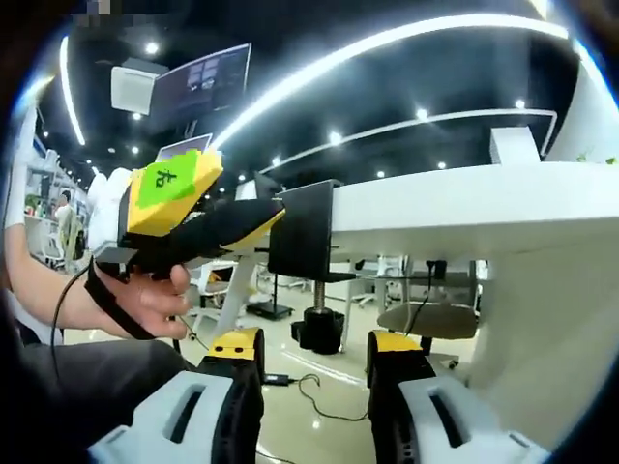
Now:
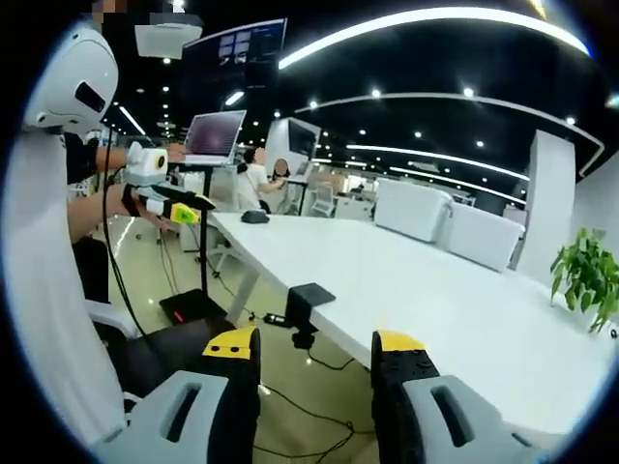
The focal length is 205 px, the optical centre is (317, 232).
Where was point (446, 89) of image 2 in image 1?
[401, 117]
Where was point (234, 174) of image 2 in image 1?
hidden
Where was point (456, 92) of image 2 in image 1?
[411, 118]
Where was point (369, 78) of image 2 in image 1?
[330, 124]
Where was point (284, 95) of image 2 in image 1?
[249, 154]
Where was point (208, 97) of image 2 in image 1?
[175, 126]
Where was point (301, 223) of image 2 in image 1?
hidden
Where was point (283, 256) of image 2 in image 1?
hidden
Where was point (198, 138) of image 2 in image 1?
hidden
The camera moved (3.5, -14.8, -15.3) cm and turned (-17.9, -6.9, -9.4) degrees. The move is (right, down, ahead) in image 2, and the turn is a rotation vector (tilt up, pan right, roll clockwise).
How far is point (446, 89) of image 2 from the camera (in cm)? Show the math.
Same point in image 1: (401, 117)
Lens distortion: too large to triangulate
Depth by eye ≈ 204.4 cm
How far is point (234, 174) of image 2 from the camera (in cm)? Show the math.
Same point in image 1: hidden, so can't triangulate
Depth by eye ≈ 133.1 cm
